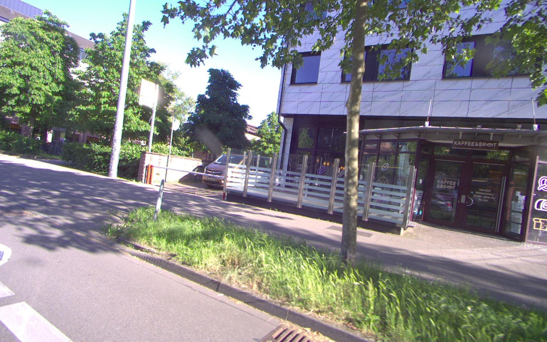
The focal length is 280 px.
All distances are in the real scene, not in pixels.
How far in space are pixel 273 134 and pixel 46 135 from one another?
129ft

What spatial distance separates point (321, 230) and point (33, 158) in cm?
2412

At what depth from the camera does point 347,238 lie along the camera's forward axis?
7.27 m

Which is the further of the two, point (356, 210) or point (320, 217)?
point (320, 217)

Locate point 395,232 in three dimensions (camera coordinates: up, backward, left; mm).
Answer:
(-1587, -8614, -3700)

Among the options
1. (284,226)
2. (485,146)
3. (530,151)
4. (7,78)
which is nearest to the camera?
(284,226)

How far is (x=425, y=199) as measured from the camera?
36.3ft

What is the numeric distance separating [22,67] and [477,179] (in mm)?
31473

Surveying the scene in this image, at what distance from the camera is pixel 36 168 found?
1606 cm

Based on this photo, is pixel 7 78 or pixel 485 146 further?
pixel 7 78

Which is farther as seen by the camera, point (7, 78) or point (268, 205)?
point (7, 78)

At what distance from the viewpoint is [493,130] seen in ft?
29.7

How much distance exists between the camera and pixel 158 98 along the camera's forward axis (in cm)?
1852

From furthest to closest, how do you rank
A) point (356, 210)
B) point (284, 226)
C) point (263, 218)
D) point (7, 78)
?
1. point (7, 78)
2. point (263, 218)
3. point (284, 226)
4. point (356, 210)

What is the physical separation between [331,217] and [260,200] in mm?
2961

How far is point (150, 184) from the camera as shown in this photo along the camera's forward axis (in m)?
14.5

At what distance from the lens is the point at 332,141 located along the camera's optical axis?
15.7m

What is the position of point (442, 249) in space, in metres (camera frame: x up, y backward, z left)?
(-1.80, -7.38, -4.40)

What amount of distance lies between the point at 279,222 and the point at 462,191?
7.27 meters

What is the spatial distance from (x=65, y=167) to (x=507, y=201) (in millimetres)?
23314

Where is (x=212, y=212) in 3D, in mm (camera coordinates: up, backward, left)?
(-1016, -8766, 1923)

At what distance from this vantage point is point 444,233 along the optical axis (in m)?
9.57

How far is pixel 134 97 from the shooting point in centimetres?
1749
